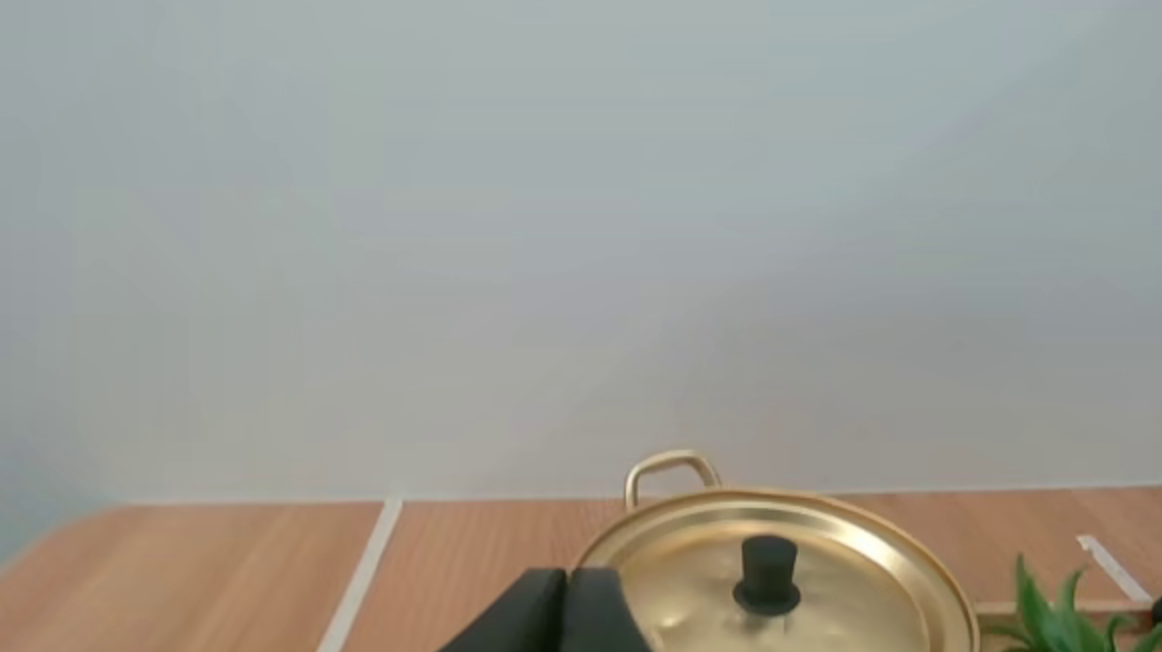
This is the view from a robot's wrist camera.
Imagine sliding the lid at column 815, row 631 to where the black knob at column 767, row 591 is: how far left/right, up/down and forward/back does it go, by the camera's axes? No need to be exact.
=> 2 centimeters to the left / 1 centimeter up / 1 centimeter forward.
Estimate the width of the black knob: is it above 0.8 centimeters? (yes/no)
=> Yes.
